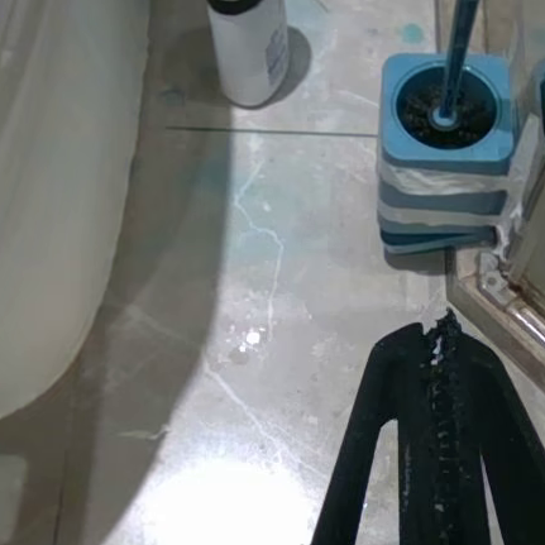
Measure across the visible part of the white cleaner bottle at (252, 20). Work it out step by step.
Physical size ≈ 6.9 cm
Edges: (210, 24), (285, 17)
Size in pixels = √((285 − 210)² + (24 − 17)²) = 75 px
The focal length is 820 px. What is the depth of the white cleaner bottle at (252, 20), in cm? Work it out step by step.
Depth = focal length × physical size ÷ size in pixels = 820 × 6.9 ÷ 75 = 75.4 cm
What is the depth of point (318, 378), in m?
0.715
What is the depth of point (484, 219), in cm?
68.1
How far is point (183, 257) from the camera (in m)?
0.754
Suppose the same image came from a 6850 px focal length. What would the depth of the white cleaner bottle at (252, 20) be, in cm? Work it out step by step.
Depth = focal length × physical size ÷ size in pixels = 6850 × 6.9 ÷ 75 = 630.2 cm
